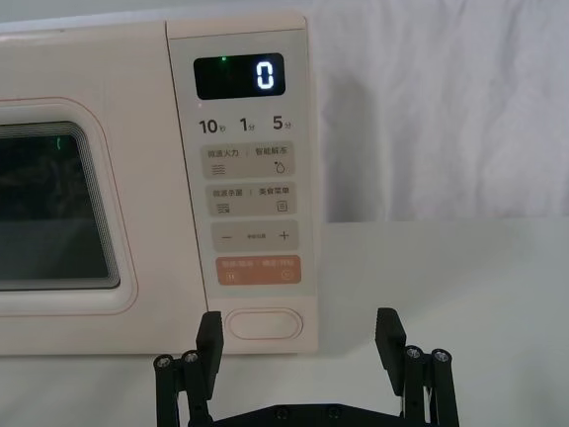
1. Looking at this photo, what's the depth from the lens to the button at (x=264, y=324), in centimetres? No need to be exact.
Maybe 29cm.
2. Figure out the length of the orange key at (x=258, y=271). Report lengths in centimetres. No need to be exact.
close to 6cm
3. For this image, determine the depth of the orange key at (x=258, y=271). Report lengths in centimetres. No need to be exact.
The depth is 27cm.
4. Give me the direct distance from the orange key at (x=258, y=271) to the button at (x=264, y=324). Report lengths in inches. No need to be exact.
~2in
